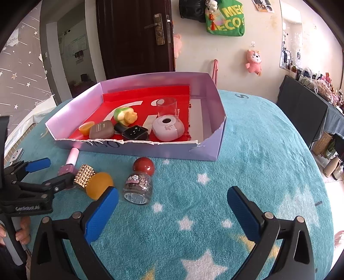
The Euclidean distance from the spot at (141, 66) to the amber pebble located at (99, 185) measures 107 cm.
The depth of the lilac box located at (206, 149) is 15 cm.
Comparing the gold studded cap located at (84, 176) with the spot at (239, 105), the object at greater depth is the spot at (239, 105).
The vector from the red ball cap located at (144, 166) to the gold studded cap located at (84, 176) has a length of 8 cm.
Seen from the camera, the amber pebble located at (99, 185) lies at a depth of 13 cm.
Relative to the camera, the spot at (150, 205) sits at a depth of 13 cm.
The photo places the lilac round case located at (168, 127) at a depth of 19 cm.
